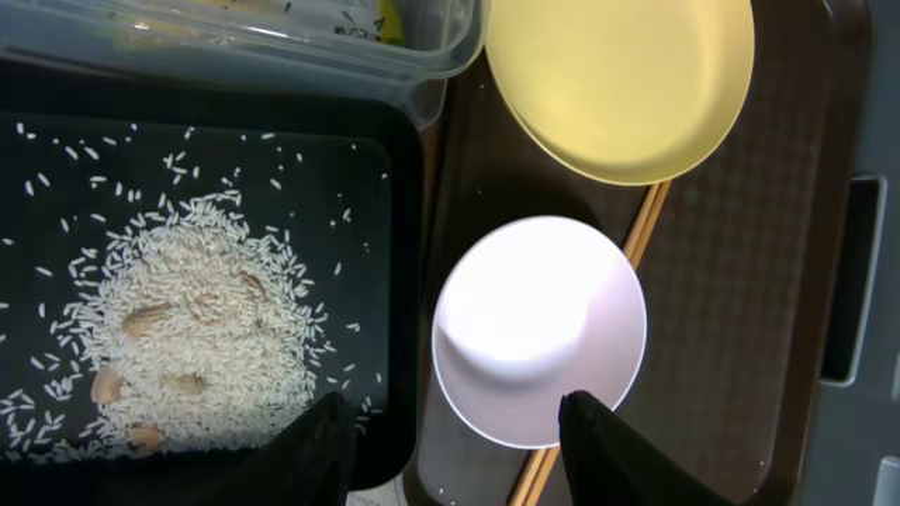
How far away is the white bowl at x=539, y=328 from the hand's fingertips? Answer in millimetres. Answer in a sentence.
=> The straight-line distance between the gripper tips and the white bowl at x=539, y=328 is 194 mm.
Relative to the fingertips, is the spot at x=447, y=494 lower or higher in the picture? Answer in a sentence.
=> In the picture, the spot at x=447, y=494 appears lower than the fingertips.
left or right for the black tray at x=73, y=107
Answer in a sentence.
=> Compared with the jaws, the black tray at x=73, y=107 is off to the left.
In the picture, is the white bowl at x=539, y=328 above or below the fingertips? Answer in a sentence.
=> The white bowl at x=539, y=328 appears above the fingertips in the picture.
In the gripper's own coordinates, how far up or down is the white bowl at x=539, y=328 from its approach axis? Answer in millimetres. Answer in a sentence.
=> The TCP, moving up or down in gripper coordinates to center on the white bowl at x=539, y=328, needs to go 92 mm down.
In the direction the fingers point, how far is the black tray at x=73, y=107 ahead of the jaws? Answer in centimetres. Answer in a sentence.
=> The black tray at x=73, y=107 lies ahead of the gripper tips, along the gripper axis, by 14.2 cm.
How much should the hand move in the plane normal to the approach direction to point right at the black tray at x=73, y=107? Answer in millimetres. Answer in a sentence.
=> The in-plane displacement from the gripper axis to the black tray at x=73, y=107 amounts to 171 mm left and 42 mm up.
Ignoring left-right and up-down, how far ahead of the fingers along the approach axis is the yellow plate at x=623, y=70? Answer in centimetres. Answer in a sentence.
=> Ignoring sideways offset, the yellow plate at x=623, y=70 is ahead of the fingertips along the tool axis by 23.9 cm.
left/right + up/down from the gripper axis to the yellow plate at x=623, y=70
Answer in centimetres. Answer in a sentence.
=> To center the yellow plate at x=623, y=70 on the tool axis, the gripper moves 10.8 cm right and 5.0 cm up.
